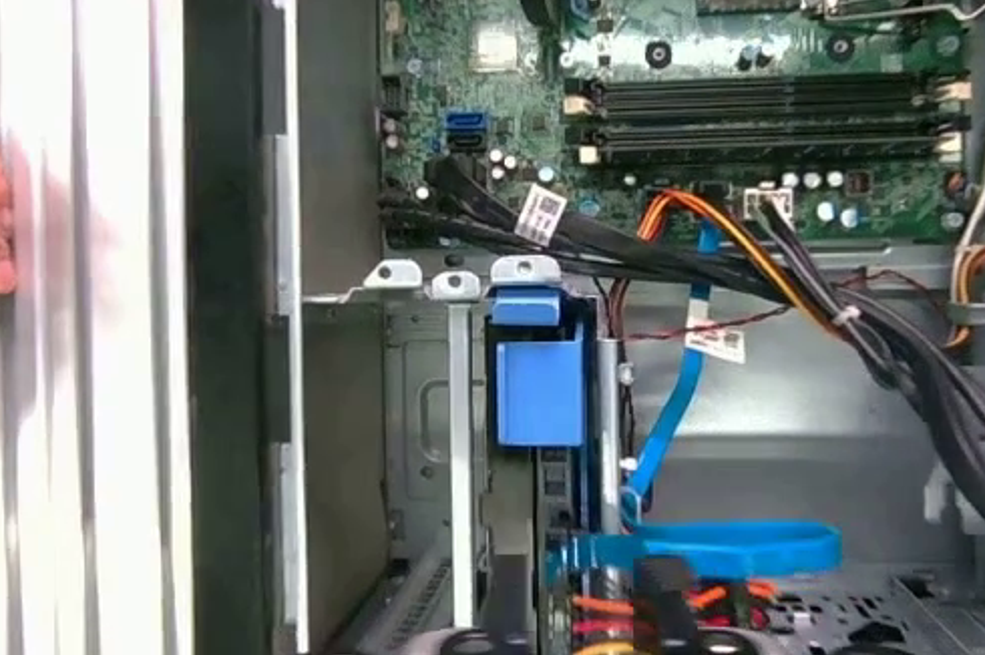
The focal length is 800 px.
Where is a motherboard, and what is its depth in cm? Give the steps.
Position in the image: (620, 17)
Edges: (384, 19), (959, 19)
Size in pixels = 959 - 384 = 575 px
Physical size ~ 23.9 cm
Depth = focal length * physical size / size in pixels = 800 * 23.9 / 575 = 33.3 cm
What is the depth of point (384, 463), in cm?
35.8
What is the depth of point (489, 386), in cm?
20.2
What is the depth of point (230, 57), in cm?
19.2
